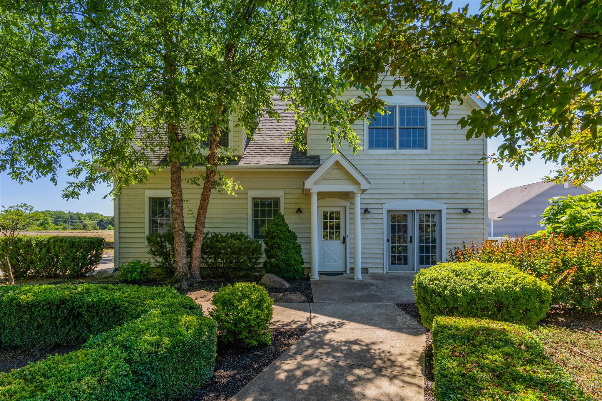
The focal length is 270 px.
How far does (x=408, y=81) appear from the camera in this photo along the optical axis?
13.9ft

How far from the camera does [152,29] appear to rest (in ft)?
18.8

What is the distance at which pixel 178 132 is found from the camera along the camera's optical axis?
801 cm

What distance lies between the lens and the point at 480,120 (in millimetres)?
3293

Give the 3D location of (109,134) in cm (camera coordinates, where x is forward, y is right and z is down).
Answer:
(652, -455, -157)

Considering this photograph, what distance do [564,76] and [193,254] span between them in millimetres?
8550

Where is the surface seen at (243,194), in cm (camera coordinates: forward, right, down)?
(927, -196, -19)

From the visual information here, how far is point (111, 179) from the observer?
8062 millimetres

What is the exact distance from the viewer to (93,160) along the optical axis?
766cm

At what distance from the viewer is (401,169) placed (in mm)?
9258

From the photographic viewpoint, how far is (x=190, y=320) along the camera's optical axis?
118 inches

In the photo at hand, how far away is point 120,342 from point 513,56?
491 centimetres

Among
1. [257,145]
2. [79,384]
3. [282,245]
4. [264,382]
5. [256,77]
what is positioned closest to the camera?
[79,384]

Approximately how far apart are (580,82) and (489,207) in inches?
1218

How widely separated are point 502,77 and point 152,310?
498cm

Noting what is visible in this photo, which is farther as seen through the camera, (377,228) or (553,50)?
(377,228)

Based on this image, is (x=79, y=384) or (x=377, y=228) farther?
(x=377, y=228)

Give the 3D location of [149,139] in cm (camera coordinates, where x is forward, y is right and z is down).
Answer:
(712, -395, -159)

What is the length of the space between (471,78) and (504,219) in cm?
2698

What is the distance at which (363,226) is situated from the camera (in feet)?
30.4

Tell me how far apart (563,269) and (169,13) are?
9161 mm

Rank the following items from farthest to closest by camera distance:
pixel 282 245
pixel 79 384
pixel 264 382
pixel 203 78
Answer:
1. pixel 282 245
2. pixel 203 78
3. pixel 264 382
4. pixel 79 384
